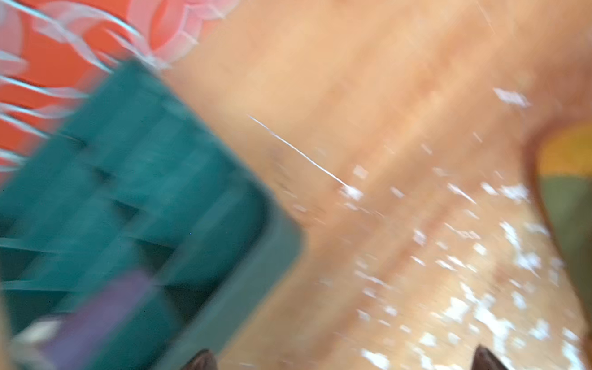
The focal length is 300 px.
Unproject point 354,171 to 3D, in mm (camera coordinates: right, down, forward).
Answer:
(62, -13, 303)

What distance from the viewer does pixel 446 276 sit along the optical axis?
0.766 ft

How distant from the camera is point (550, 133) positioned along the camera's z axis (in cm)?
23.8

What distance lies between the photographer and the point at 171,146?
1.097 feet

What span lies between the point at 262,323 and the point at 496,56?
337 mm

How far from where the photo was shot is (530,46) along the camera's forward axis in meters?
0.272

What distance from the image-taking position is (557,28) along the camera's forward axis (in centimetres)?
26.7

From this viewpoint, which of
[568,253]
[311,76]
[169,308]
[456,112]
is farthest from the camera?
[311,76]

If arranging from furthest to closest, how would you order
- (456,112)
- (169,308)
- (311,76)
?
(311,76), (456,112), (169,308)

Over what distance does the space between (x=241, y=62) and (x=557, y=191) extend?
0.390 meters

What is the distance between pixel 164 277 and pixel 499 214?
11.18 inches

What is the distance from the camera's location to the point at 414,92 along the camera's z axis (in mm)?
307

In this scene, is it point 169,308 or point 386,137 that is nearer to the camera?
point 169,308

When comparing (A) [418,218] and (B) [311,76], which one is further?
(B) [311,76]

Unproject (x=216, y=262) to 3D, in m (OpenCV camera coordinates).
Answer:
(-0.071, 0.068, 0.294)

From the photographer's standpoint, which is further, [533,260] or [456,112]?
[456,112]

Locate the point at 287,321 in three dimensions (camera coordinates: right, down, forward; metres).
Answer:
(-0.005, 0.117, 0.277)

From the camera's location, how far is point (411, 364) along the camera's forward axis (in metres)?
0.223

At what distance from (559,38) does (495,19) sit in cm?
6.5

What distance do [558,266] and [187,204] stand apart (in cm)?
32.5

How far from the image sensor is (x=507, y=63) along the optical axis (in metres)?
0.276

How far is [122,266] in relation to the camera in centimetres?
29.7

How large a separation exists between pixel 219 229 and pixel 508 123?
276mm
